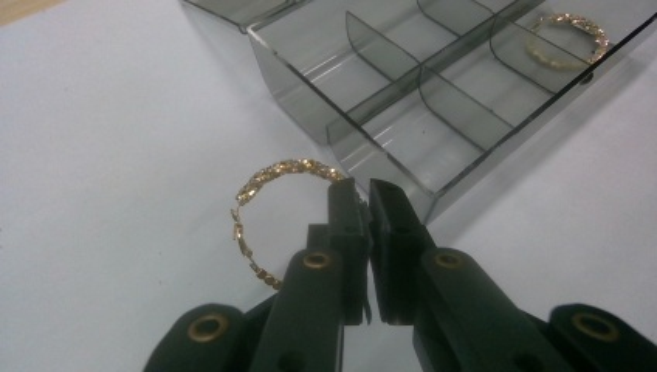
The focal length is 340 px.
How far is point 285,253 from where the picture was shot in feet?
0.49

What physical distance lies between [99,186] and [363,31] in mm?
165

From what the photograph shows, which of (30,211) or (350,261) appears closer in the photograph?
(350,261)

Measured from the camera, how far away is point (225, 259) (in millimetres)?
150

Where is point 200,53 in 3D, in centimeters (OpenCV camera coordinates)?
(-8.3, -8.6, 21.8)

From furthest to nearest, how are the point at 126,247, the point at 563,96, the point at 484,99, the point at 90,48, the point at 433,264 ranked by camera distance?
1. the point at 90,48
2. the point at 484,99
3. the point at 126,247
4. the point at 563,96
5. the point at 433,264

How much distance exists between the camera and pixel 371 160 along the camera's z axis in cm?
13.5

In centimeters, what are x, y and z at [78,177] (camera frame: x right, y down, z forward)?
(-13.2, -0.4, 17.6)

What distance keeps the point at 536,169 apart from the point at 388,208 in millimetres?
117

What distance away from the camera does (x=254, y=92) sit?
0.20m

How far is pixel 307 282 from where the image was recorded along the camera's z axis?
64mm

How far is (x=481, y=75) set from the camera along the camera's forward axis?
0.19 metres

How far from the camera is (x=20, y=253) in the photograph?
0.16 m

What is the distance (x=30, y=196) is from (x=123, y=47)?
0.11 m

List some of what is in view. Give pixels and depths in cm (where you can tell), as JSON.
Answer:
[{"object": "gold bracelet", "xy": [265, 210]}, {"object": "organizer box", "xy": [434, 117], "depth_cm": 18.0}]

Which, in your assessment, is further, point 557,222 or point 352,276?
point 557,222

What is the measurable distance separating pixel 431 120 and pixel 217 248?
4.97 inches

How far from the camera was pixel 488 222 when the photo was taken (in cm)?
15.1
